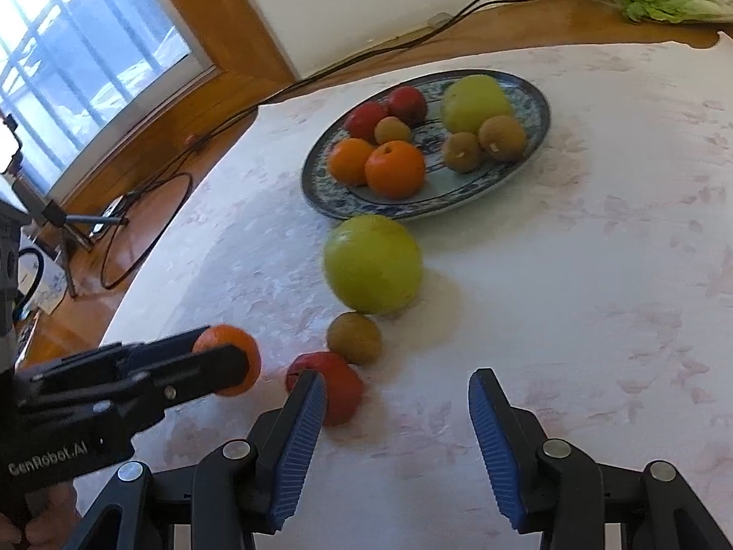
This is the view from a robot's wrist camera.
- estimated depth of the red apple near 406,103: 249 mm
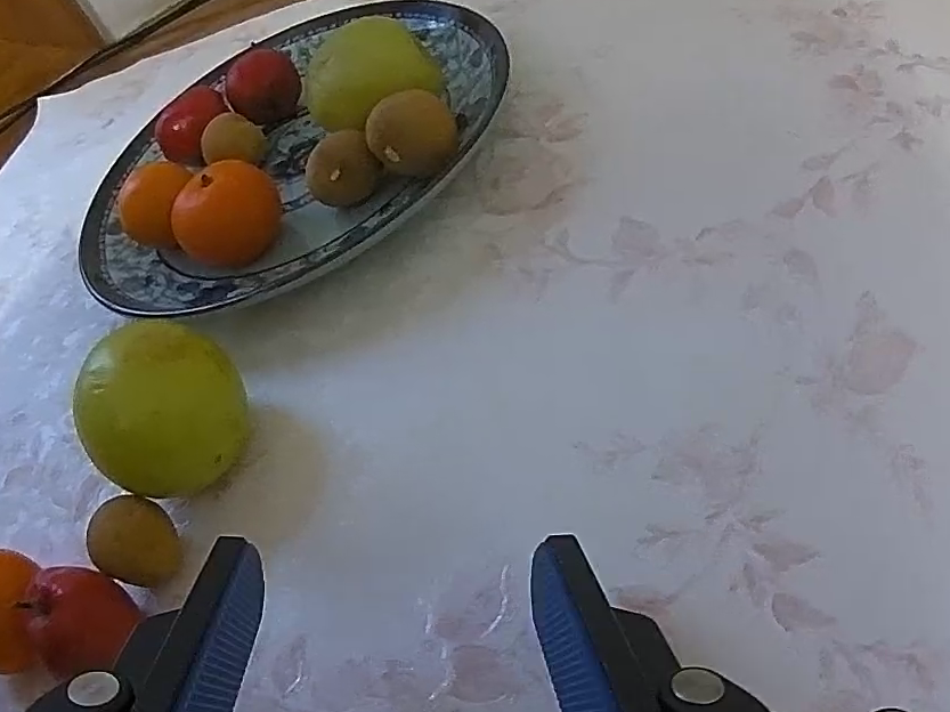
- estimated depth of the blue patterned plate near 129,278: 238 mm
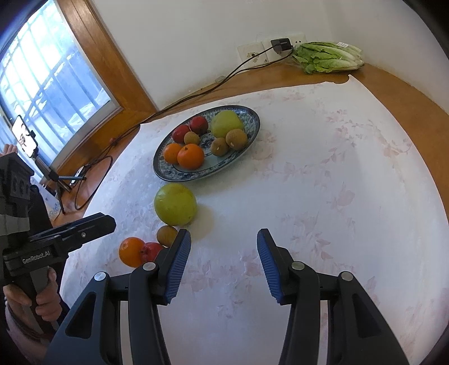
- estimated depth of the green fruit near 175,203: 162 mm
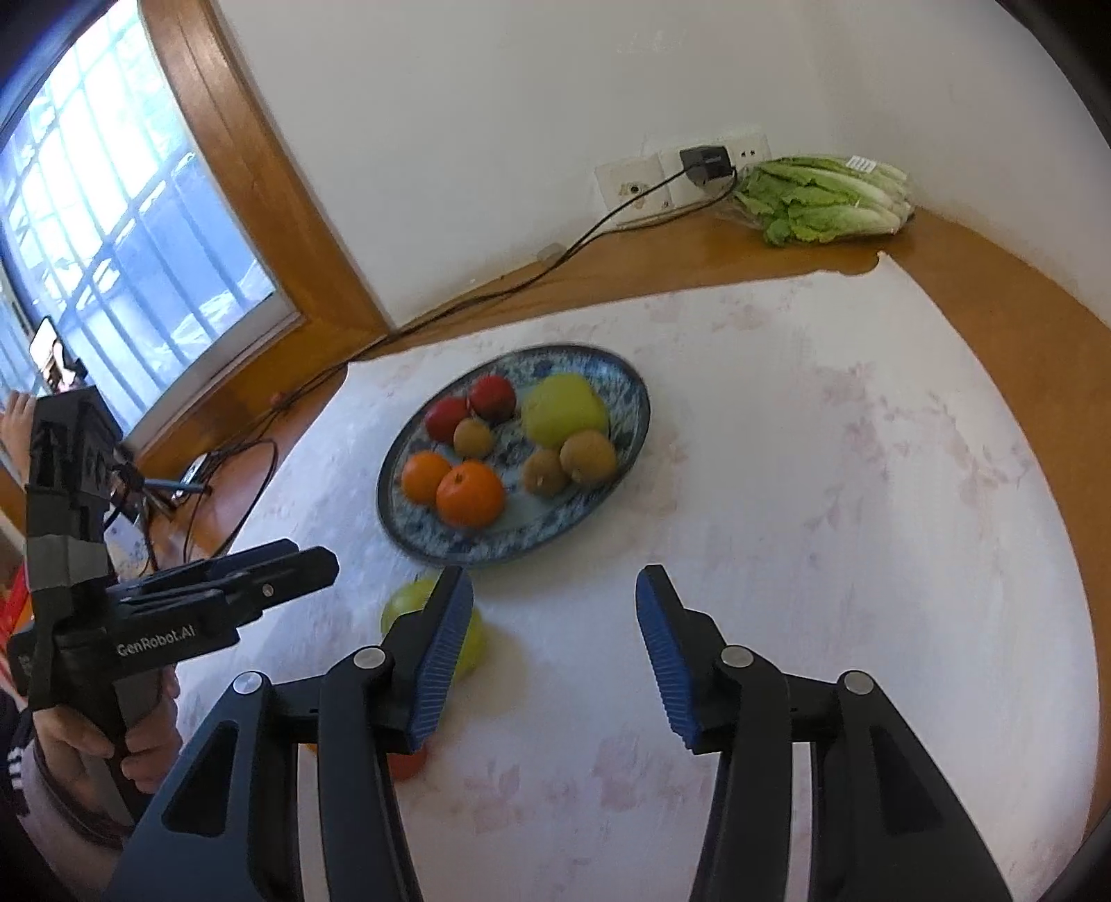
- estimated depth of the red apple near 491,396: 267 mm
